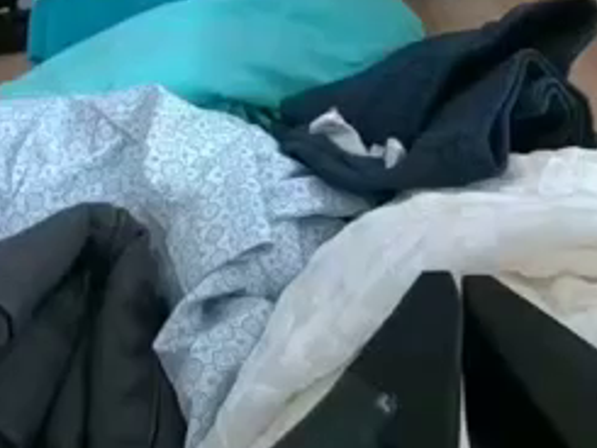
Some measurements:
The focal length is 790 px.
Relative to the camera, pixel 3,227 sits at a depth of 33 centimetres.
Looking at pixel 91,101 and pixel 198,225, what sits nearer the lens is pixel 198,225.
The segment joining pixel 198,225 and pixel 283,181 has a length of 4 centimetres.
